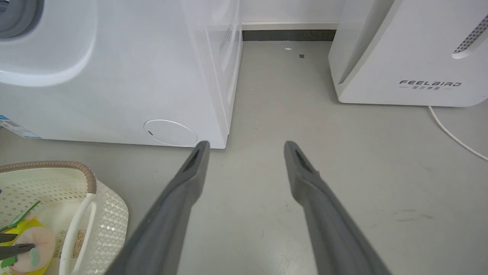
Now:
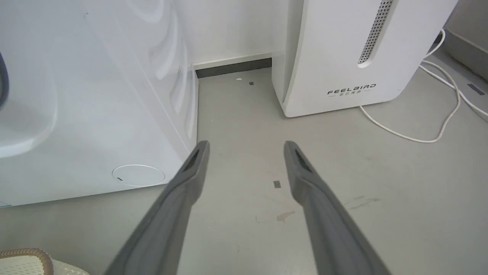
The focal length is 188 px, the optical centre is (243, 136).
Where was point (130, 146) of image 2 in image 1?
[169, 99]
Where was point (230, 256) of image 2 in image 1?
[252, 238]
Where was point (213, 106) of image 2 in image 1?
[255, 74]
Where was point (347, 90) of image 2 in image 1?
[424, 83]
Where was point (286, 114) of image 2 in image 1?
[340, 99]
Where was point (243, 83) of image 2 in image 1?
[292, 54]
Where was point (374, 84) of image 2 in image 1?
[459, 83]
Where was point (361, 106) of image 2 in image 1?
[430, 106]
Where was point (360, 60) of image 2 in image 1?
[456, 49]
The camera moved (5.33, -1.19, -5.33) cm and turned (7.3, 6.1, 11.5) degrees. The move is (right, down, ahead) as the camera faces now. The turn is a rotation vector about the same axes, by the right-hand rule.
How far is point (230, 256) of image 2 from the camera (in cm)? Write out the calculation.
Same point in image 1: (252, 238)
Lens distortion: small
Without the rotation = (252, 238) rotated by (-7.3, -6.1, -11.5) degrees = (256, 268)
Shift in x = 256 - 230 = 26 px
Pixels from centre = 256 - 243 = 13 px
Depth = (focal length * move right - pixels from centre * move ahead) / shift = (188 * 5.33 - 13 * (-5.33)) / 26 = (1002.04 - (-69.29)) / 26 = 1071.33 / 26 = 41.2 cm
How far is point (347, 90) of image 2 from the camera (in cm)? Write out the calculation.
Same point in image 1: (424, 83)
Lens distortion: too large to triangulate
Estimated depth ~ 55.1 cm
